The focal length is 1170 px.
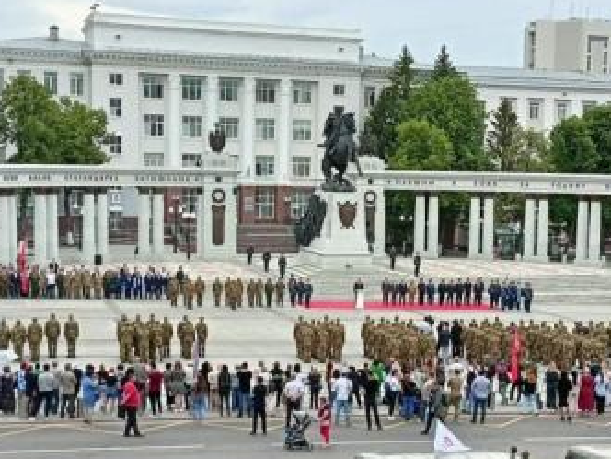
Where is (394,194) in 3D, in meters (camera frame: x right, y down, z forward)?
(5.60, -2.19, 73.48)

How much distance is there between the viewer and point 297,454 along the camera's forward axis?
22762mm

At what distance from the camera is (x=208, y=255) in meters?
65.0

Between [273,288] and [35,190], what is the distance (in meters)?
18.0

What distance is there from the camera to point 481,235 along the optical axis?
75.2 metres

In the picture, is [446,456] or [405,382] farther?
[405,382]

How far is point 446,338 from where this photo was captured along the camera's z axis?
33.7 meters

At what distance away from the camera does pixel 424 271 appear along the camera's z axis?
5845 centimetres

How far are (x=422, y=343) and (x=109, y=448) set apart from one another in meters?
10.7

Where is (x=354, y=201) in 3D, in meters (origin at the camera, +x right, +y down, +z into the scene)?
(2.28, -1.29, 54.87)

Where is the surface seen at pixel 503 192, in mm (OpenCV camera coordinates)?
(11500, -2145, 67836)

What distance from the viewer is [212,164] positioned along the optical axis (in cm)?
6404

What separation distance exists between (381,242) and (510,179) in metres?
8.34

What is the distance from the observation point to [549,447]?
2395cm

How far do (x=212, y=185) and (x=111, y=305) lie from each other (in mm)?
19414

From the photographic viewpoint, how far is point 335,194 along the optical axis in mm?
54545

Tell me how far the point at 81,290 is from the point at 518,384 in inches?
915

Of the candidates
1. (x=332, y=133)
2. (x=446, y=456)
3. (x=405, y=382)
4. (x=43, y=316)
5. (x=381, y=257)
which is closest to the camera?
(x=446, y=456)

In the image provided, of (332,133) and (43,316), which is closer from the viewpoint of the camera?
(43,316)

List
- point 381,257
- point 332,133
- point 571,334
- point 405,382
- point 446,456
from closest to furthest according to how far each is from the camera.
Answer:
point 446,456, point 405,382, point 571,334, point 332,133, point 381,257

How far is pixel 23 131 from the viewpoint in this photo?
241 feet

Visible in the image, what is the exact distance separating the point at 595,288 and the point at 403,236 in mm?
22880

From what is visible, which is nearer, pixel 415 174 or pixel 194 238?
pixel 415 174
